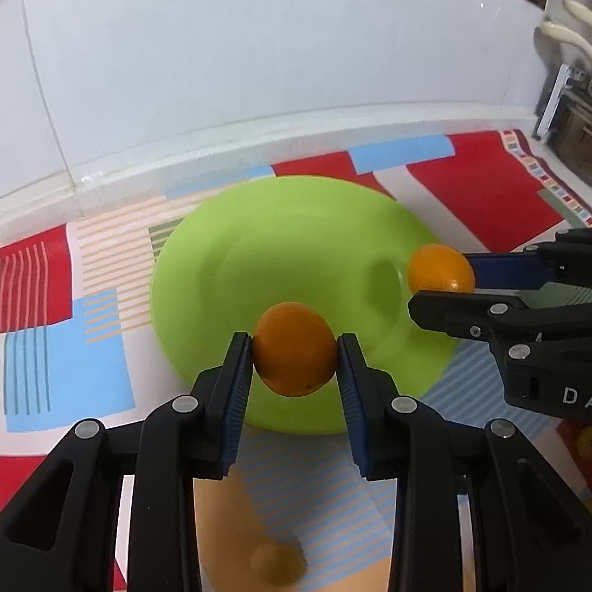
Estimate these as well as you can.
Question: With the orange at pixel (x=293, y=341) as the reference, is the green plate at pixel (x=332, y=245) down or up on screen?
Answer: up

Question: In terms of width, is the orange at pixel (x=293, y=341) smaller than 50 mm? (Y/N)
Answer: Y.

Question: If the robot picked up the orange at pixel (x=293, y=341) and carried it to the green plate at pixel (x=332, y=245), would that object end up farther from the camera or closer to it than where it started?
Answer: farther

